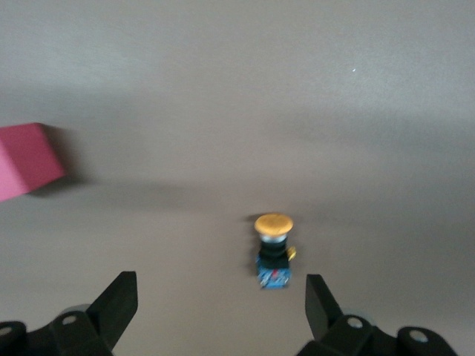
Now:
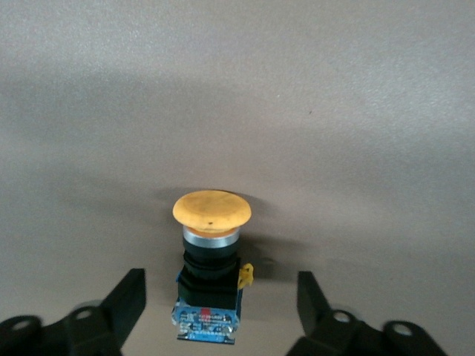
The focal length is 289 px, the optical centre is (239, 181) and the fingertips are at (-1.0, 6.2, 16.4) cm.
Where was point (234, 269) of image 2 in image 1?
[285, 251]
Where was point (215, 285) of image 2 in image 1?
[278, 259]
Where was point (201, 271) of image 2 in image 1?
[270, 253]
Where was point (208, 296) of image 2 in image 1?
[275, 264]
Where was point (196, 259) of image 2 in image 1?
[267, 247]
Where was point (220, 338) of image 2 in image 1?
[281, 286]
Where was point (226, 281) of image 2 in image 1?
[283, 256]
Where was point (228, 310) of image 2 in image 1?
[285, 269]
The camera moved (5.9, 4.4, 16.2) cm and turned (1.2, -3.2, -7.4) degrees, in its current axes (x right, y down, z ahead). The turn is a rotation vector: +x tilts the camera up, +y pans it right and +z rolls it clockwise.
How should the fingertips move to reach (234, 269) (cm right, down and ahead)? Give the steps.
Same point in image 1: (285, 251)
Lens distortion: small
With the camera's turn undone = (285, 251) rotated by (-1.2, 3.2, 7.4) degrees = (292, 265)
Shift in x = 292 - 234 = 58 px
Pixels from centre = 292 - 239 = 53 px
Depth = (focal length · move right - pixels from centre · move ahead) / shift = (289 · 5.9 - 53 · 16.2) / 58 = (1705.1 - 858.6) / 58 = 846.5 / 58 = 14.6 cm
Right of the camera = (x - centre x) · depth / focal length = (234 - 239) · 14.6 / 289 = -0.3 cm
Down from the camera = (y - centre y) · depth / focal length = (269 - 181) · 14.6 / 289 = 4.4 cm
From the fingertips = (right, down, depth) - fingertips = (-0.3, 4.4, 14.6) - (-1.0, 6.2, 16.4) = (0.7, -1.8, -1.8) cm
Between the fingers? no
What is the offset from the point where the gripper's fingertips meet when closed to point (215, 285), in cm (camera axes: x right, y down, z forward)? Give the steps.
Same point in image 1: (278, 259)
Lens distortion: small
With the camera's turn undone = (278, 259) rotated by (-1.2, 3.2, 7.4) degrees = (284, 272)
Shift in x = 284 - 215 = 69 px
Pixels from centre = 284 - 239 = 45 px
Depth = (focal length · move right - pixels from centre · move ahead) / shift = (289 · 5.9 - 45 · 16.2) / 69 = (1705.1 - 729) / 69 = 976.1 / 69 = 14.1 cm
Right of the camera = (x - centre x) · depth / focal length = (215 - 239) · 14.1 / 289 = -1.2 cm
Down from the camera = (y - centre y) · depth / focal length = (285 - 181) · 14.1 / 289 = 5.1 cm
From the fingertips = (right, down, depth) - fingertips = (-1.2, 5.1, 14.1) - (-1.0, 6.2, 16.4) = (-0.2, -1.1, -2.3) cm
Between the fingers? maybe
